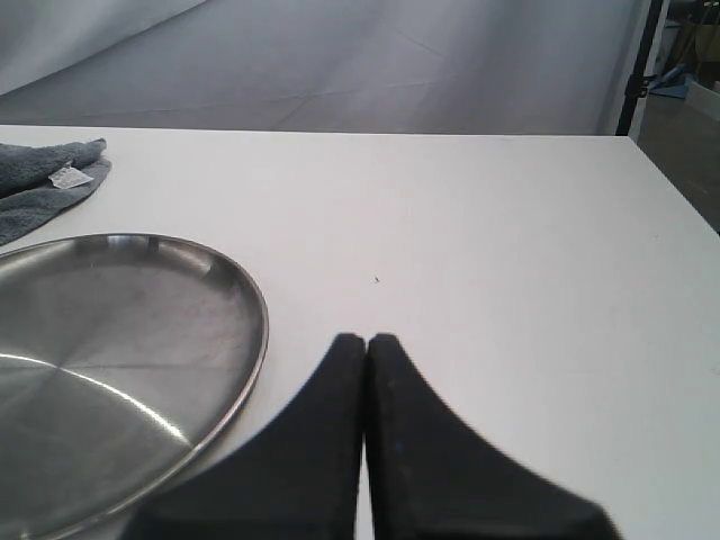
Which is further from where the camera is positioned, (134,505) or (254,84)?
(254,84)

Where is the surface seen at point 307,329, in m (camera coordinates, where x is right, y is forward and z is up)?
(-0.036, 0.385, -0.057)

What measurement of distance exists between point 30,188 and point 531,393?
1.544 feet

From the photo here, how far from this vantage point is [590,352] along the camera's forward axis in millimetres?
370

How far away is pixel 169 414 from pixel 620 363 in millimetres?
281

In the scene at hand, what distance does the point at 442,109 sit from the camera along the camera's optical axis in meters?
1.123

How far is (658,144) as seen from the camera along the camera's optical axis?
235.5 centimetres

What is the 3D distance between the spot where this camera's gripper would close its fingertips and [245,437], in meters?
0.216

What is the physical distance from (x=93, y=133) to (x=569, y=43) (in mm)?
847

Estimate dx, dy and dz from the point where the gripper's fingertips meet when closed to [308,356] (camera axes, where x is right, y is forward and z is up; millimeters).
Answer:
(-35, 244, -38)

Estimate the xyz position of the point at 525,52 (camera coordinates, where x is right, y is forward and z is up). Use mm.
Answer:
(316, 1062, 370)

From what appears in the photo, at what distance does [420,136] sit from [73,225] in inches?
15.20

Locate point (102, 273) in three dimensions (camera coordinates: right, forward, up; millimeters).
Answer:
(-191, 416, -20)

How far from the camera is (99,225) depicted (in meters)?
0.492

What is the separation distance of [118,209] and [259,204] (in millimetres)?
127

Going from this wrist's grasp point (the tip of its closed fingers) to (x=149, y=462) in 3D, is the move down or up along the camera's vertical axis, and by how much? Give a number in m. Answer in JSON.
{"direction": "down", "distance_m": 0.080}

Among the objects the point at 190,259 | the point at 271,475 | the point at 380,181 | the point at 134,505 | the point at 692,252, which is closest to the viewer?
the point at 271,475

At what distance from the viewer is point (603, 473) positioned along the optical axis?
0.296 m

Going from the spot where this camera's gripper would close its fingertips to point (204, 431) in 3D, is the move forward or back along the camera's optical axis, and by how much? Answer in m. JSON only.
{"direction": "forward", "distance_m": 0.191}

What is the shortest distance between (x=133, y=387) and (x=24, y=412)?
0.191 ft

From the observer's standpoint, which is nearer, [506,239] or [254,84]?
[506,239]

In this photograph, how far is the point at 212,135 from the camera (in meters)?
0.660

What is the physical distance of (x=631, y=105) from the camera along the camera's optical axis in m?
1.046

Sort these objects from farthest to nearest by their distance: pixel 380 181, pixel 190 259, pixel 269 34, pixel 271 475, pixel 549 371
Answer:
pixel 269 34 > pixel 380 181 > pixel 190 259 > pixel 549 371 > pixel 271 475

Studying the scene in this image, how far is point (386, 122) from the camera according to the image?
114.2cm

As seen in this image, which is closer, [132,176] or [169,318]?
[169,318]

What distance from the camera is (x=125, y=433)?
309 millimetres
